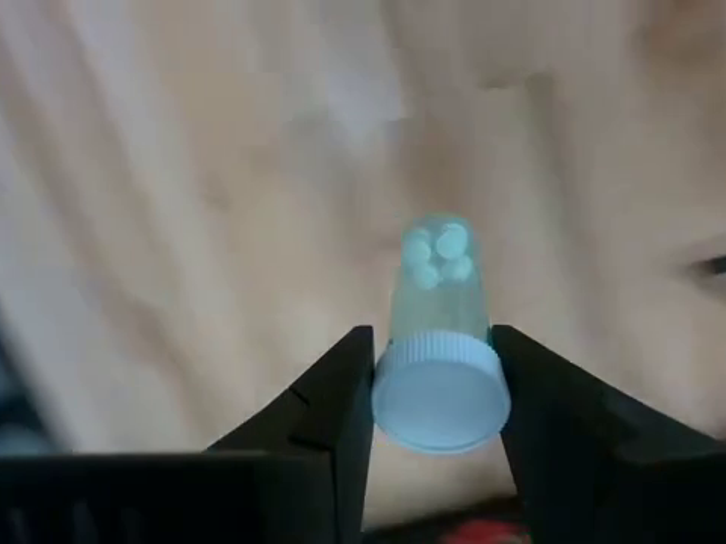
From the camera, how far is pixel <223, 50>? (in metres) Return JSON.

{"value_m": 0.304}

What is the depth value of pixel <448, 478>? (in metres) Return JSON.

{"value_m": 0.357}

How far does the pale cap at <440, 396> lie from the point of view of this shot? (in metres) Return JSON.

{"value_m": 0.089}

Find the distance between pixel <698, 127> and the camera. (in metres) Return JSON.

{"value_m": 0.277}

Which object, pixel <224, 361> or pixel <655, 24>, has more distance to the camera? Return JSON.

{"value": "pixel <224, 361>"}

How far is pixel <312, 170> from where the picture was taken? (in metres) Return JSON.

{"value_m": 0.315}

